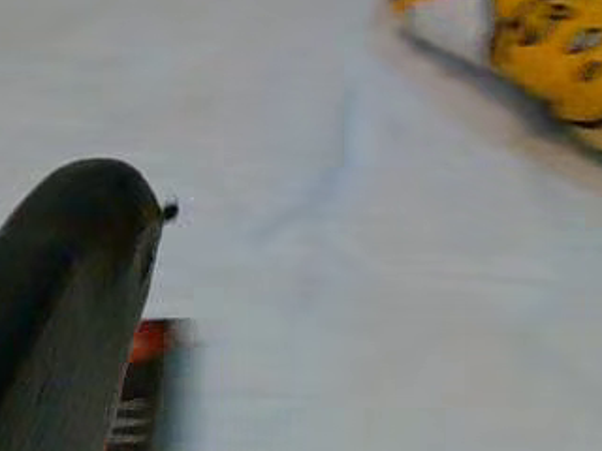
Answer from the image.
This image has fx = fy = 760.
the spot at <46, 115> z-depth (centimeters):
47
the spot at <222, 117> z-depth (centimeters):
45
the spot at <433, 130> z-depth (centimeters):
43
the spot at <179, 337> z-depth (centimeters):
32
